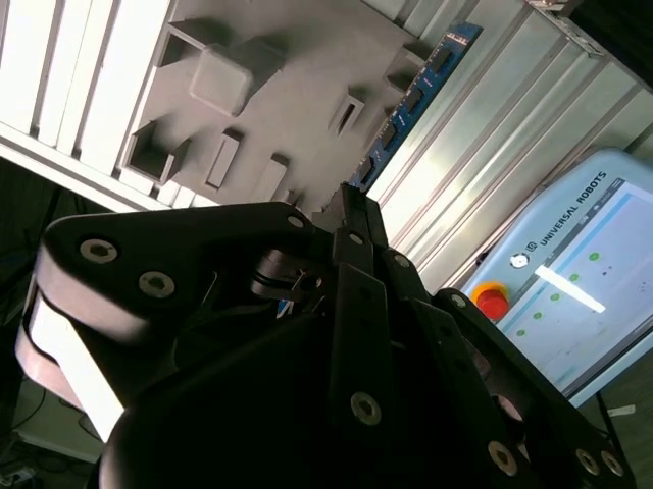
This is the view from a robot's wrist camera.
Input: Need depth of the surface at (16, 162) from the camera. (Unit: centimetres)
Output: Approximately 38.9 centimetres
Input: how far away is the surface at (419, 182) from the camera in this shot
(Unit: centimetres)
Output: Approximately 38.4 centimetres
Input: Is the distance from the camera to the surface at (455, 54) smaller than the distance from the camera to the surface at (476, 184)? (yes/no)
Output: Yes
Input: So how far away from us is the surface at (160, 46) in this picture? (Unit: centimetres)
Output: Approximately 29.0 centimetres
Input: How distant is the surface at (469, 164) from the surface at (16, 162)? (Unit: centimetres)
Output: Approximately 43.5 centimetres
